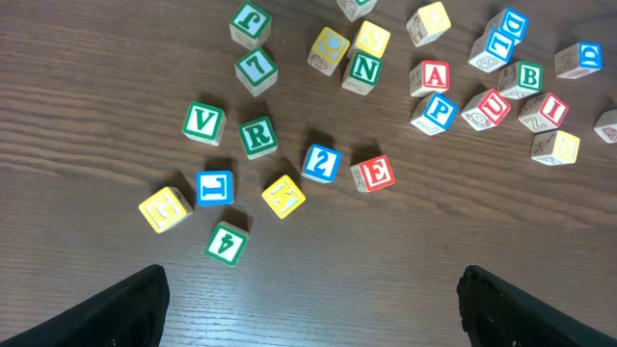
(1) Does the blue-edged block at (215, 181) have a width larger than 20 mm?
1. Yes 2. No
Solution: 1. Yes
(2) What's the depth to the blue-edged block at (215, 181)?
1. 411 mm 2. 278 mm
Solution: 2. 278 mm
